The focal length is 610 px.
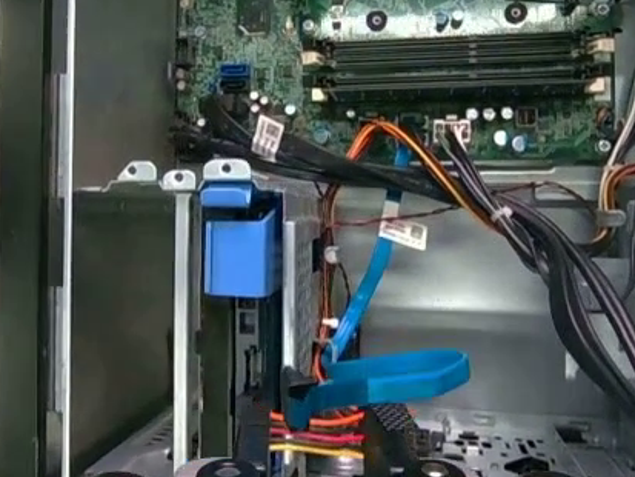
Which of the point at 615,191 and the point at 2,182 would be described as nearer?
the point at 2,182

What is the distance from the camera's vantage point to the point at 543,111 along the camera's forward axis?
1.081 ft

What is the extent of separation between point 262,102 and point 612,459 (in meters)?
0.26

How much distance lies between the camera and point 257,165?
11.68 inches

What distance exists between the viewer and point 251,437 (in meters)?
0.14

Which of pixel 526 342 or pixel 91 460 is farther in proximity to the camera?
pixel 526 342

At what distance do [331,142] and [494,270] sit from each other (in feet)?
0.39

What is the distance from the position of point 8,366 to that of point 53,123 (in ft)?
0.29

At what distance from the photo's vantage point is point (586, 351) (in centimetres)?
23.1

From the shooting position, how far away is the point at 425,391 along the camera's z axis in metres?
0.19

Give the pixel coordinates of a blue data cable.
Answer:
(385, 374)

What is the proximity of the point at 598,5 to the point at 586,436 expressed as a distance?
9.12 inches

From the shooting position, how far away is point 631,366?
0.24 m

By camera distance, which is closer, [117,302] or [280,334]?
[280,334]

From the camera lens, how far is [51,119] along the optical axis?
211 millimetres

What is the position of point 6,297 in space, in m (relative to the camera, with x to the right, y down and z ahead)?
(-0.110, 0.021, 0.211)

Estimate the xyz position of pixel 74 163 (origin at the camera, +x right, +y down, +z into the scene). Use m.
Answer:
(-0.088, -0.027, 0.214)

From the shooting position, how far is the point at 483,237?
0.36 m
